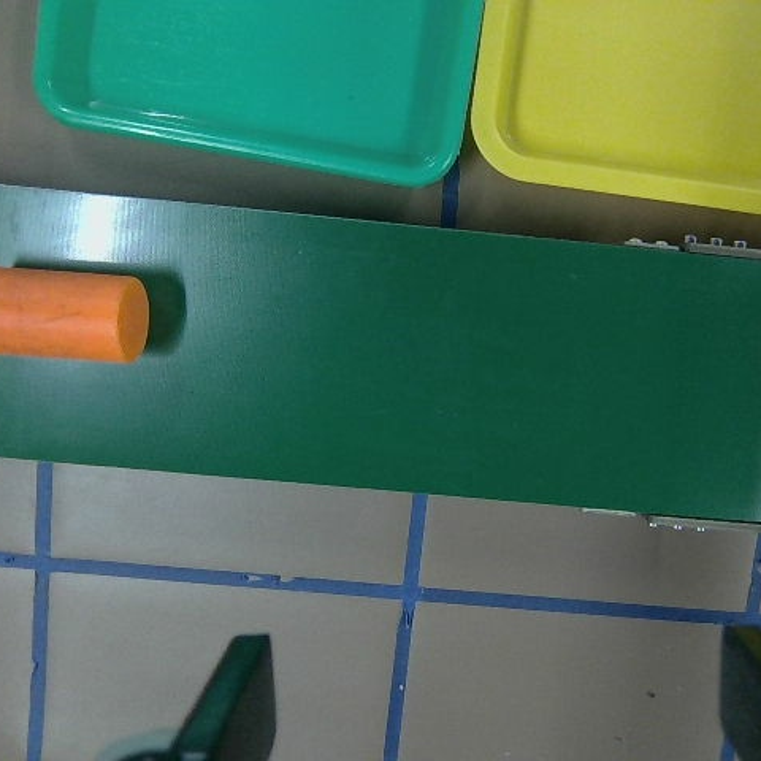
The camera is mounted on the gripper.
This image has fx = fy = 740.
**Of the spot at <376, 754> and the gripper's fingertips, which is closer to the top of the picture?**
the gripper's fingertips

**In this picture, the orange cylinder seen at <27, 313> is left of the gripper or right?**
left

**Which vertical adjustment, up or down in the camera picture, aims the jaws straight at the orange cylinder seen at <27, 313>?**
up

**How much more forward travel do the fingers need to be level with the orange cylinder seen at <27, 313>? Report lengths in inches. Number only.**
8.8

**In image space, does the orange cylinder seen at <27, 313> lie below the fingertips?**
no

